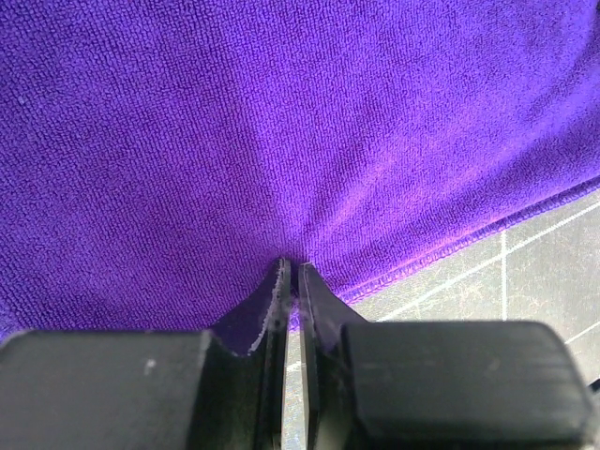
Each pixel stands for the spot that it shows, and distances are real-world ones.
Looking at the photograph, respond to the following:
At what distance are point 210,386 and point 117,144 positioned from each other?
0.332ft

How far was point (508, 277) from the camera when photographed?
217 millimetres

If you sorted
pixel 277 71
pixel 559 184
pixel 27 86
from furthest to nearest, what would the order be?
pixel 559 184 → pixel 277 71 → pixel 27 86

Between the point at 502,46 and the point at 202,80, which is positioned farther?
the point at 502,46

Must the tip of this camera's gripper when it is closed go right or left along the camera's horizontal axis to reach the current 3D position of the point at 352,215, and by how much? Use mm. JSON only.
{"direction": "right", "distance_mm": 25}

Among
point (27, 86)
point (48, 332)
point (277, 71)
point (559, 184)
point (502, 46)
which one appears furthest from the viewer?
point (559, 184)

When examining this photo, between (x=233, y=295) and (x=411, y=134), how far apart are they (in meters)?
0.10

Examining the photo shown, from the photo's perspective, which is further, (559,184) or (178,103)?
(559,184)

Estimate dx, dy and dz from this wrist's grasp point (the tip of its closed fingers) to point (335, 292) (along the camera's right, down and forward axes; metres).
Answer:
(0.019, 0.011, 0.017)

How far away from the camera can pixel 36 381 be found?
0.102ft

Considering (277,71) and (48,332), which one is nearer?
(48,332)

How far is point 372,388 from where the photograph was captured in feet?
0.10

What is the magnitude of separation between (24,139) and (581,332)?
35.1 centimetres

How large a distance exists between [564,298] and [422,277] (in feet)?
0.43

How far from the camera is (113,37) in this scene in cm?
10.5

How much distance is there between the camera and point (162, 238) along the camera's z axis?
131mm

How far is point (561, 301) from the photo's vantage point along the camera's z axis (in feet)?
0.81

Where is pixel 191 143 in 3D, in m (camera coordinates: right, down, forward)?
(-0.037, -0.028, 0.123)

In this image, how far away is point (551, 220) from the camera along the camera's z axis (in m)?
0.21

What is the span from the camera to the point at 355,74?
13.5cm

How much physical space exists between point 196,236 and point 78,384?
10.7cm

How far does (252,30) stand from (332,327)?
3.74 inches

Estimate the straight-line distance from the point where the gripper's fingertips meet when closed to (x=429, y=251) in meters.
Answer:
0.07

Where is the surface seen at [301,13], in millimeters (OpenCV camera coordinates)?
(0, -70, 120)

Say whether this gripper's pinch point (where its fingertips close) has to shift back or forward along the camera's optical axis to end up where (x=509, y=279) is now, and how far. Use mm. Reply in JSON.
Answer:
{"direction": "forward", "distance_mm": 69}

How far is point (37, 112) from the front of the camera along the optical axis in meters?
0.10

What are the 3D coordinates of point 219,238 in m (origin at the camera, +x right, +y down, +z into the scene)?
(-0.030, 0.004, 0.138)
